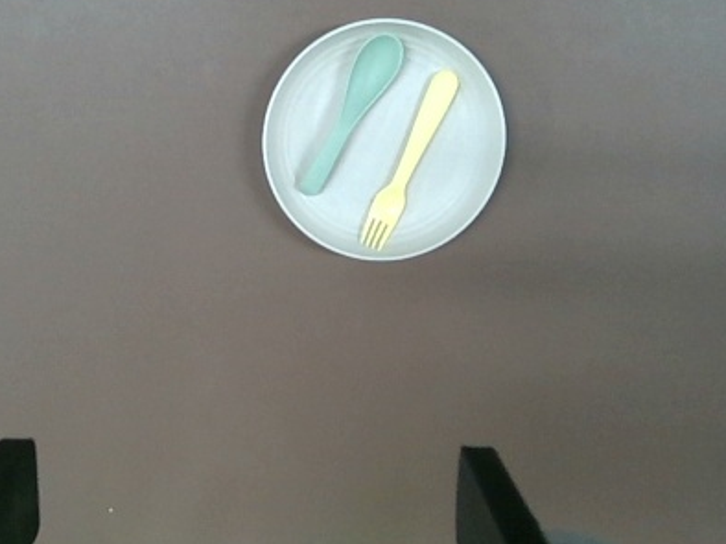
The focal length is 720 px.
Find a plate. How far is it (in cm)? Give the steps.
Location: (457, 176)
Opposite edges: (264, 139), (505, 139)
Size in the image = 505 - 264 = 241 px
Physical size ≈ 19.9 cm
Distance from the camera = focal length × physical size / size in the image = 720 × 19.9 / 241 = 59.5 cm
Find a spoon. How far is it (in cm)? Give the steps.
Location: (380, 59)
Opposite edges: (312, 194), (391, 36)
Size in the image = √((391 - 312)² + (194 - 36)²) = 177 px
Physical size ≈ 14.5 cm
Distance from the camera = focal length × physical size / size in the image = 720 × 14.5 / 177 = 59.0 cm
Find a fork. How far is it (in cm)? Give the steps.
Location: (387, 207)
Opposite edges: (368, 245), (452, 73)
Size in the image = √((452 - 368)² + (245 - 73)²) = 191 px
Physical size ≈ 16.0 cm
Distance from the camera = focal length × physical size / size in the image = 720 × 16.0 / 191 = 60.3 cm
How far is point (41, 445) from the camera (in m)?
0.68
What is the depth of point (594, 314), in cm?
63.7
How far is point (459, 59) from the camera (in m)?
0.58
